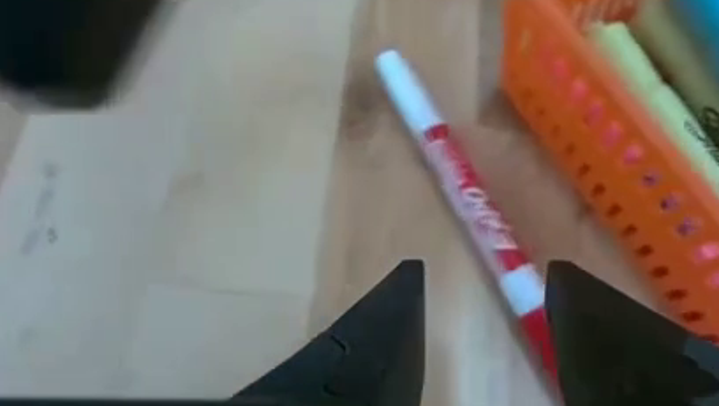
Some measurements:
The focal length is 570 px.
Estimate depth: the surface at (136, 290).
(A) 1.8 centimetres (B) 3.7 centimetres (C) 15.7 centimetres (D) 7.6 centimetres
(C) 15.7 centimetres
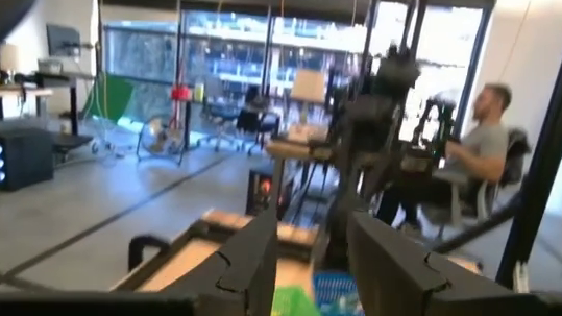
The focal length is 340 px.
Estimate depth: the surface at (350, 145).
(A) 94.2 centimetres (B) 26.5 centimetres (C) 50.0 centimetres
(C) 50.0 centimetres
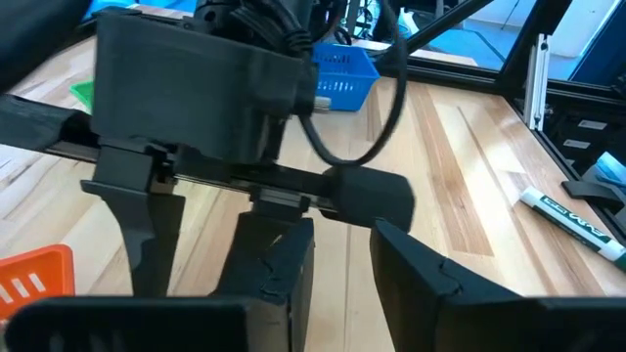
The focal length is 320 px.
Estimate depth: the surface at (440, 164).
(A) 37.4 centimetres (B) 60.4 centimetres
(A) 37.4 centimetres
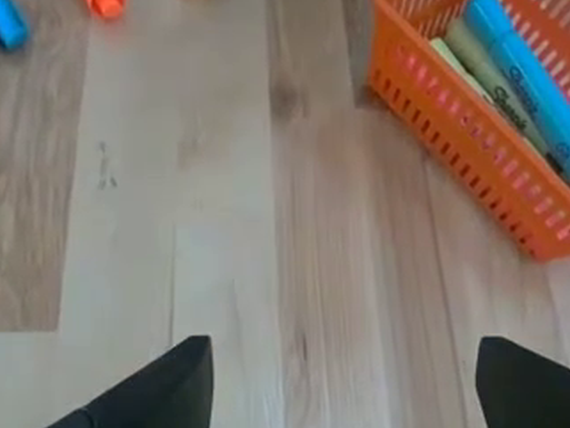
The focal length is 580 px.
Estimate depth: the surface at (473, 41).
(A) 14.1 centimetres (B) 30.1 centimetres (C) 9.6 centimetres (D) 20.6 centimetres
(B) 30.1 centimetres
